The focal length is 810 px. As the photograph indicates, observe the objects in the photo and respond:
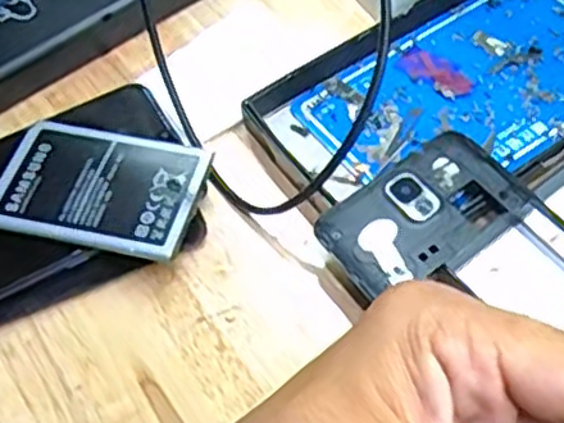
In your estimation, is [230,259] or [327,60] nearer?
[230,259]

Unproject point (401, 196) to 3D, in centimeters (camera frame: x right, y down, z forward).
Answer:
(4.5, -0.6, 30.5)

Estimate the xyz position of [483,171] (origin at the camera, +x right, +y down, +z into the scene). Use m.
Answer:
(0.079, -0.016, 0.312)

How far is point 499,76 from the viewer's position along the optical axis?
36.0 centimetres

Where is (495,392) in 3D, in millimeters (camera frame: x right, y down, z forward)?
(46, 39, 173)

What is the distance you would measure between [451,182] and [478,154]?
0.69 inches

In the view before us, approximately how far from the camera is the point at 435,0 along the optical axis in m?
0.385

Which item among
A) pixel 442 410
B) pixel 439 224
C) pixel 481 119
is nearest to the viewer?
pixel 442 410

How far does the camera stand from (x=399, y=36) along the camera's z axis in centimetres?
37.7

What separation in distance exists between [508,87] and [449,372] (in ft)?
0.697

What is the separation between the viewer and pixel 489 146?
335 millimetres

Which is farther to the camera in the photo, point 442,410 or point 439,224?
point 439,224

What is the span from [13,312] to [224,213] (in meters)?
0.089

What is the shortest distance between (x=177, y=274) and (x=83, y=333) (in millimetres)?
41

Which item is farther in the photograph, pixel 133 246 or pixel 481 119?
pixel 481 119

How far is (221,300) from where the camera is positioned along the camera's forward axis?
1.037 ft

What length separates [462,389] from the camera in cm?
17.4

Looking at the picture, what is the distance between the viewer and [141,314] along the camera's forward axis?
12.45 inches

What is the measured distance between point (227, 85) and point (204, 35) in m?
0.030

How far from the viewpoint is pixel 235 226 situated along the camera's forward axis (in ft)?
1.090

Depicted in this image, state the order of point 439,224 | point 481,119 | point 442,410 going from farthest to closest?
point 481,119, point 439,224, point 442,410

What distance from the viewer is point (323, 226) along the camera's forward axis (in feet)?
1.009

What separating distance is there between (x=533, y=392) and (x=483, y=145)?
0.182 metres
